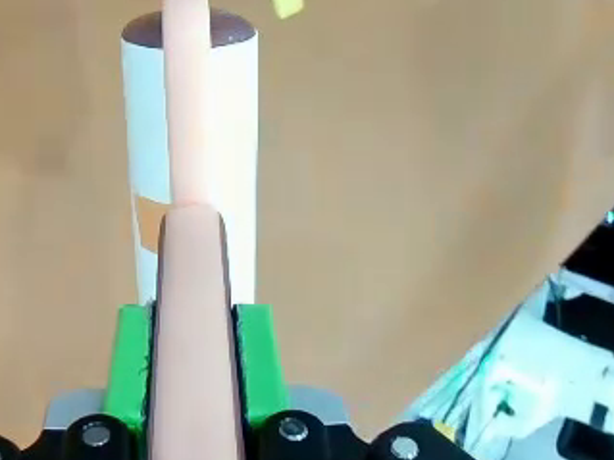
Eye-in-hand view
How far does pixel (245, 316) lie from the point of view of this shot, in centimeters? About 14 centimetres
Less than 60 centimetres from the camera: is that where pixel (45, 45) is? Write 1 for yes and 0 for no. 1
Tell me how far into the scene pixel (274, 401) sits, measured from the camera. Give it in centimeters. About 12 centimetres
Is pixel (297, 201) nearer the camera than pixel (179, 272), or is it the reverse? Pixel (179, 272)
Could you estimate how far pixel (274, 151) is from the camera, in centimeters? About 40 centimetres
